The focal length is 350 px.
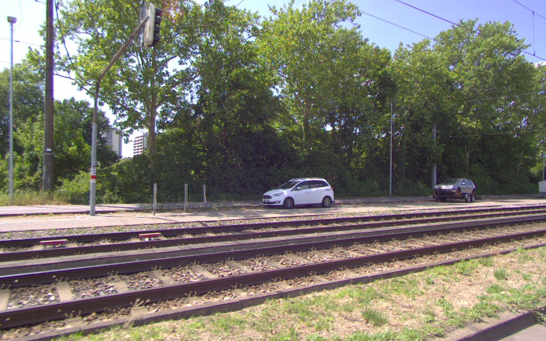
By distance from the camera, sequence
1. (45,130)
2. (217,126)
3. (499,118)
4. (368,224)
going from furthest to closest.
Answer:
1. (499,118)
2. (217,126)
3. (45,130)
4. (368,224)

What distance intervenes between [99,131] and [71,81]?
214 ft

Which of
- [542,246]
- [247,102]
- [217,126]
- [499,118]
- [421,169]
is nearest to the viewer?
[542,246]

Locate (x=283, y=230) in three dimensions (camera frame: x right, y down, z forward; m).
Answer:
(0.26, 1.53, 9.28)

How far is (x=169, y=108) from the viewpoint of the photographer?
25.2 meters

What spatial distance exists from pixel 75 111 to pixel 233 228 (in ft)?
233

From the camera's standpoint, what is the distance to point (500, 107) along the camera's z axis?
4815cm

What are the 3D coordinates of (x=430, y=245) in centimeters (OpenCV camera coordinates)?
(330, 151, 758)

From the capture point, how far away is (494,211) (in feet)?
51.8

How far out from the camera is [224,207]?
684 inches

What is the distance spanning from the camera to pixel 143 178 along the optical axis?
804 inches

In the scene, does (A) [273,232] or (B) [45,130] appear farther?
(B) [45,130]

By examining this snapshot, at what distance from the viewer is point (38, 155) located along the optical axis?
19489 millimetres

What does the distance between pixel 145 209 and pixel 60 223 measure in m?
5.36

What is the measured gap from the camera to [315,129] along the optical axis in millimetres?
29097

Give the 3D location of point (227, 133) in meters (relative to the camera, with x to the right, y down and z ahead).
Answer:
(-3.36, -2.58, 25.57)

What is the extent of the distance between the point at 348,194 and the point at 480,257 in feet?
74.6

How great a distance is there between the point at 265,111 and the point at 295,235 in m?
15.9

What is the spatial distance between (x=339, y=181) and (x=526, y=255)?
24.5 meters

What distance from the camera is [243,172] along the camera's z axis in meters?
24.1

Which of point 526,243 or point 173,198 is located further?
point 173,198

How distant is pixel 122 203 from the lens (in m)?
17.3

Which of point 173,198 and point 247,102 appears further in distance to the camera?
point 247,102
